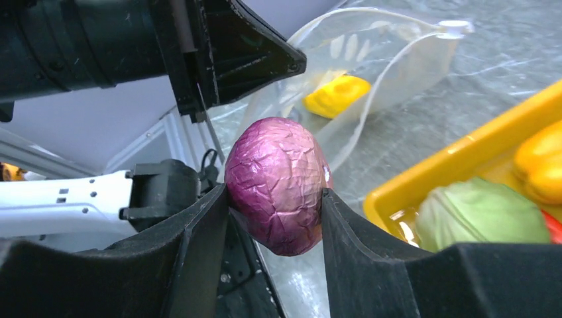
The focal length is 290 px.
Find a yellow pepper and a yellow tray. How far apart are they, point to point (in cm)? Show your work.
Yellow pepper: pixel (327, 103), depth ≈ 38.2 cm
Yellow tray: pixel (478, 156), depth ≈ 29.4 cm
Offset in the image plane ≈ 16.1 cm
Depth offset = 38.2 − 29.4 = 8.8 cm
Straight-line distance = √(offset in the image plane² + depth offset²) = √(16.1² + 8.8²) = 18.3 cm
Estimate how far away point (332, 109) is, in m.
0.386
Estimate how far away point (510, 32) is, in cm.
36.8
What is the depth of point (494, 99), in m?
0.342
